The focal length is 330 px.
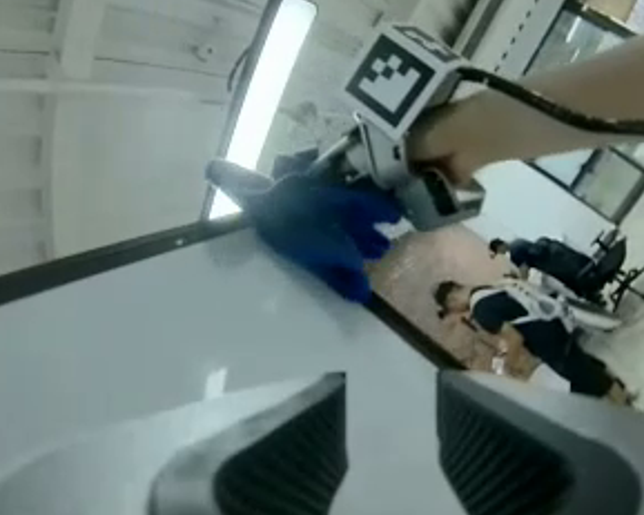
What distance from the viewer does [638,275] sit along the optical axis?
234.8cm

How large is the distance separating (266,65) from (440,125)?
0.794m

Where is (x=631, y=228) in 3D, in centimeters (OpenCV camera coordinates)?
(388.1, -26.8, 319.2)

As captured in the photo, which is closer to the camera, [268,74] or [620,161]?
[268,74]

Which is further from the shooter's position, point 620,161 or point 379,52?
point 620,161

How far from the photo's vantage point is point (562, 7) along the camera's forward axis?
339.9 cm

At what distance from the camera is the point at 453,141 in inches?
9.55

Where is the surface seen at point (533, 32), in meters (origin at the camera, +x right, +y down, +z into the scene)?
(2.946, -3.195, 3.556)

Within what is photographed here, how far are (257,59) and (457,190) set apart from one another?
79.5 cm

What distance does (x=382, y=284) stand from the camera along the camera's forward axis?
279.7cm

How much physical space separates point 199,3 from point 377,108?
43.34 inches

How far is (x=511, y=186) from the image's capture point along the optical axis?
14.399 feet

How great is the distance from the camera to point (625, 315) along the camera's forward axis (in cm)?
228.7

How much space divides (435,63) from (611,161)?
5.499 m

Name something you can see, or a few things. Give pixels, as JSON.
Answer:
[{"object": "cloth", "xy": [330, 228]}]

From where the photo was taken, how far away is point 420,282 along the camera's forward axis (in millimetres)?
3030

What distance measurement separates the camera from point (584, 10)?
10.637 ft
